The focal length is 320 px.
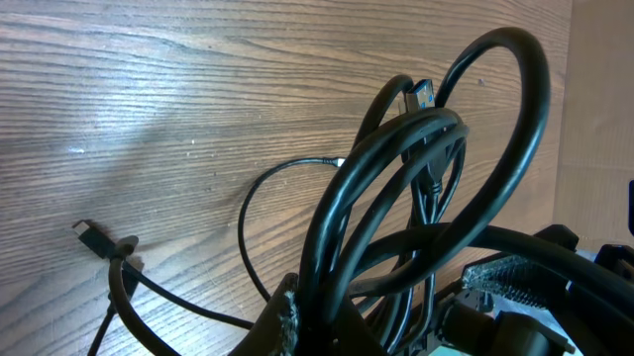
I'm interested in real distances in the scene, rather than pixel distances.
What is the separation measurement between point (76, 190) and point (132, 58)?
100 millimetres

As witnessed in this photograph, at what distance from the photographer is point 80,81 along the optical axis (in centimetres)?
21.3

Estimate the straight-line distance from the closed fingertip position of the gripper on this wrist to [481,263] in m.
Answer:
0.175

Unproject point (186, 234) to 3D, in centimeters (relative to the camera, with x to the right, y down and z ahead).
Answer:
(-11.0, 4.7, 26.9)

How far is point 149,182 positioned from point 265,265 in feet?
0.448

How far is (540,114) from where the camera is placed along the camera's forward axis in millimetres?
76

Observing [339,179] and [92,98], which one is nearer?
[339,179]

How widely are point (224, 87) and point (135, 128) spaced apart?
3.06 inches

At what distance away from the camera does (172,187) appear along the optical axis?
0.844 feet

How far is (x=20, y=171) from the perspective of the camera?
0.200 meters

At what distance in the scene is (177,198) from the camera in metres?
0.261

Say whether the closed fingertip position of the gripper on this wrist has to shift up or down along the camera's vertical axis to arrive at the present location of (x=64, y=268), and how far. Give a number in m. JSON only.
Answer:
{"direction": "down", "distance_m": 0.029}

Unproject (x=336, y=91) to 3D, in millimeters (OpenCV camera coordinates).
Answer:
(20, -94, 347)

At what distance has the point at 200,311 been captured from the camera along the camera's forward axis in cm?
28.3

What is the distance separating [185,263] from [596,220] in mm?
948

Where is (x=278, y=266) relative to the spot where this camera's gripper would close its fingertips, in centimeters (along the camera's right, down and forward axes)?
(-3.9, 5.7, 23.5)

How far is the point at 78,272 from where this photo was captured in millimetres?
225

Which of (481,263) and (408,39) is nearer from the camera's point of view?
(481,263)

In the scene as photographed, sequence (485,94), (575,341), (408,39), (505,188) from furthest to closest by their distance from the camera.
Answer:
(485,94) → (408,39) → (575,341) → (505,188)

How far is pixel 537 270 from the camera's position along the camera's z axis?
22.8 centimetres

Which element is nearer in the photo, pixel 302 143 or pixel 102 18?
pixel 102 18

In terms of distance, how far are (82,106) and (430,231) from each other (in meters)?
0.236

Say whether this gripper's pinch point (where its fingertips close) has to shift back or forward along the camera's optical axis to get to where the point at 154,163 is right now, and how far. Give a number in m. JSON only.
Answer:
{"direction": "forward", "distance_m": 0.151}

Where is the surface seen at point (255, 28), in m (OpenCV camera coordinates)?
(-0.056, -0.133, 0.282)

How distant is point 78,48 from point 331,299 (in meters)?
0.238

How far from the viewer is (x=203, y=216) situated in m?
0.276

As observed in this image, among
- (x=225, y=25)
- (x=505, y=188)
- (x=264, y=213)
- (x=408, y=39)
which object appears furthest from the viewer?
(x=408, y=39)
